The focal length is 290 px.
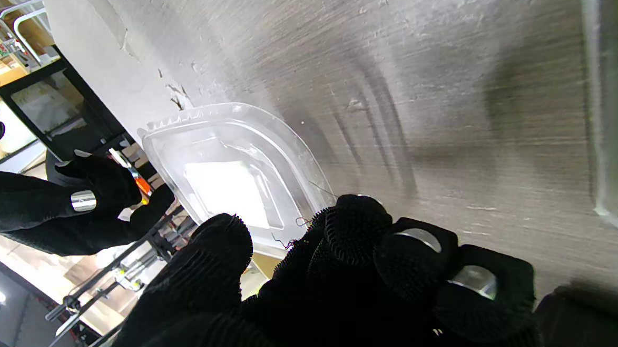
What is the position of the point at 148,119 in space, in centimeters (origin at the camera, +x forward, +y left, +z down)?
(49.0, 27.8, -9.4)

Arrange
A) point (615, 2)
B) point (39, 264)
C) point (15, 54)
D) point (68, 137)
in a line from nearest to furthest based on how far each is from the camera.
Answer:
1. point (615, 2)
2. point (68, 137)
3. point (15, 54)
4. point (39, 264)

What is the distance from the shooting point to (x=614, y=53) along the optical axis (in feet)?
0.256

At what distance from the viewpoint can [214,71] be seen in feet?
0.766

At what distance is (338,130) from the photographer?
6.93 inches

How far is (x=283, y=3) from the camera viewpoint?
5.60 inches

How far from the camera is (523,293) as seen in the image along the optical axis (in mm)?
76

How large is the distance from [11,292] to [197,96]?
4854 mm

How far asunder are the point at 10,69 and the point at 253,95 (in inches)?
114.12

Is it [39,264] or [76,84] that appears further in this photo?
[39,264]

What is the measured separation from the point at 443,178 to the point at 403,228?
0.223 feet

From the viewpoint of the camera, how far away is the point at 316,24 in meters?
0.137

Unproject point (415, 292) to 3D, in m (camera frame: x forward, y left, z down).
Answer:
(0.081, -0.030, 0.033)

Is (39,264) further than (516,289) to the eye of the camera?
Yes

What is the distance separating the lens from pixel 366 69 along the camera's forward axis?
0.134 metres

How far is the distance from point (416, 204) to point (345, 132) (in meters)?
0.059

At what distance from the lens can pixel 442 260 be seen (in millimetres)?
82
